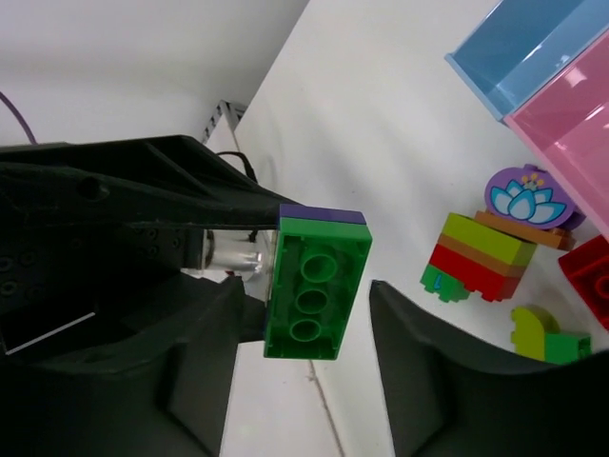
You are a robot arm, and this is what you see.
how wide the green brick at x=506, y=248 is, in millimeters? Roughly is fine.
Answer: approximately 18 mm
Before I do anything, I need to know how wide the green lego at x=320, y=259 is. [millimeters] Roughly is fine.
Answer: approximately 31 mm
